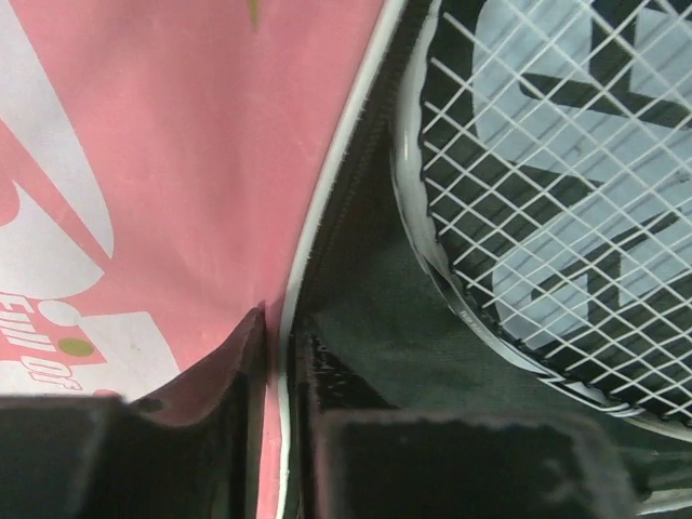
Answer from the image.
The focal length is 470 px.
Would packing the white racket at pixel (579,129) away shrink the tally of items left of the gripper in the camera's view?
no

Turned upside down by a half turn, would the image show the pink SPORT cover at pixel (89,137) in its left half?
no

